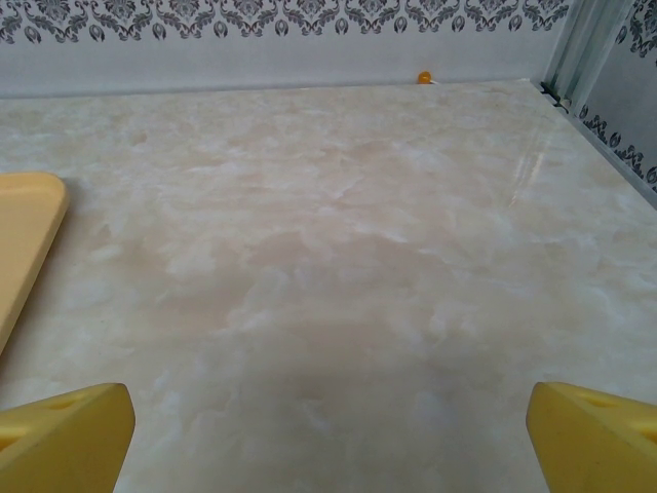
Q1. From the fingertips, how far forward (along the gripper axis) is the smooth yellow tray at column 33, row 197? Measure in mm. Number only.
A1. 193

Q2. left or right for the smooth yellow tray at column 33, row 197
A2. left

